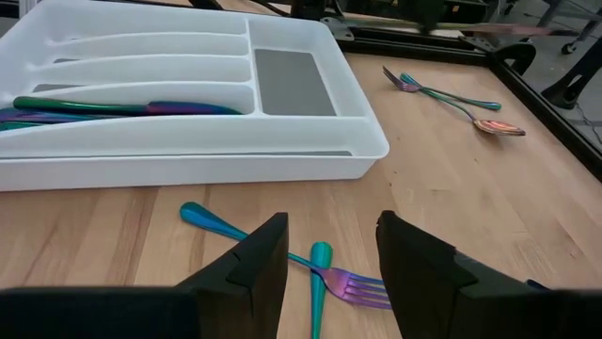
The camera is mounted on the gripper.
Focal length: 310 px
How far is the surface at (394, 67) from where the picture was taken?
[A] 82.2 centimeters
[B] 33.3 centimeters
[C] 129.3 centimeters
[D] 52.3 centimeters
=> D
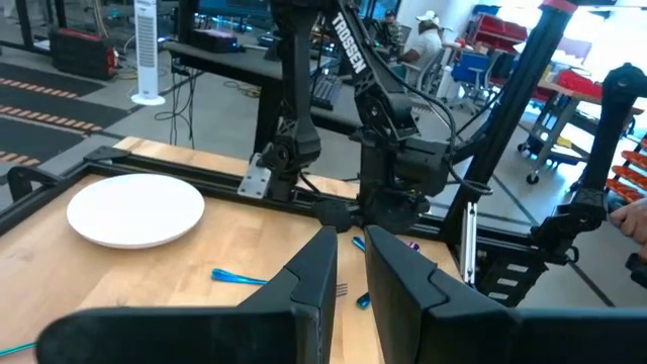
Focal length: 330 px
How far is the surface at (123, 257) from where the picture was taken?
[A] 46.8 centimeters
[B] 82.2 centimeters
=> A
